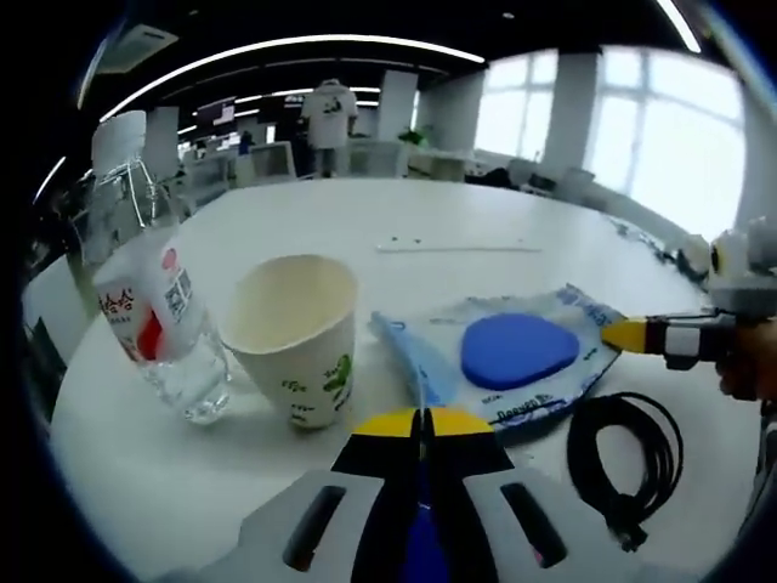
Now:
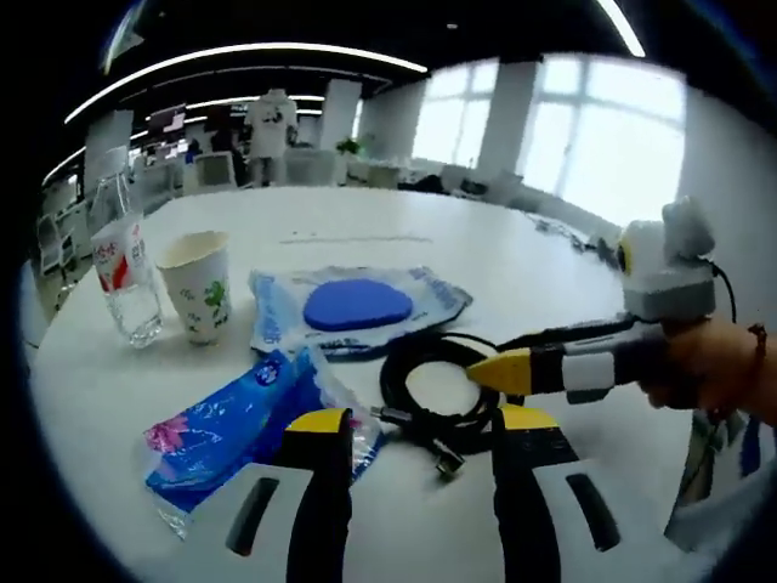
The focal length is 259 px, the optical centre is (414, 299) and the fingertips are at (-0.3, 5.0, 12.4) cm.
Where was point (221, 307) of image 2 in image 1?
[346, 385]
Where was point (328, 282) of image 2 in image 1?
[476, 321]
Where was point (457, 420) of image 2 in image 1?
[643, 500]
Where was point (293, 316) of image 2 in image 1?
[451, 375]
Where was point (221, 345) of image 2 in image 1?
[343, 424]
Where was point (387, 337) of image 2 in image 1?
[576, 385]
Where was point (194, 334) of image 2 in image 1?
[301, 422]
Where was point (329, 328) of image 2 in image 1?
[503, 386]
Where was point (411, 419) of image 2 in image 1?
[615, 507]
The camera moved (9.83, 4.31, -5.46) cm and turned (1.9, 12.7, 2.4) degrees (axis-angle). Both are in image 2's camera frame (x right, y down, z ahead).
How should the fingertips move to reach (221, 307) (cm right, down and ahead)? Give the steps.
Match in image 1: (346, 385)
Lens distortion: large, but it mostly cancels out here
Corrected for the turn = (346, 385) rotated by (-1.9, -12.7, -2.4) degrees = (283, 407)
Shift in y = 407 - 307 = 100 px
Pixels from centre = 407 - 299 = 108 px
Depth = (focal length × move down - pixels from centre × move ahead) / shift = (259 × 4.31 - 108 × (-5.46)) / 100 = (1116.29 - (-589.68)) / 100 = 1705.97 / 100 = 17.1 cm
Right of the camera ≈ -16.1 cm
Down from the camera ≈ 0.7 cm
Offset = (right, down, depth) - fingertips = (-16.1, 0.7, 17.1) - (-0.3, 5.0, 12.4) = (-15.8, -4.3, 4.7) cm
Is that point where the fingertips would close? no
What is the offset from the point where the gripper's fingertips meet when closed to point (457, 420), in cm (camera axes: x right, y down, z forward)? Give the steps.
Match in image 1: (643, 500)
Lens distortion: too large to triangulate
Estimated depth ≈ 15.6 cm
Right of the camera ≈ 2.8 cm
Down from the camera ≈ 8.0 cm
Offset = (right, down, depth) - fingertips = (2.8, 8.0, 15.6) - (-0.3, 5.0, 12.4) = (3.1, 3.0, 3.2) cm
Is that point where the fingertips would close? no
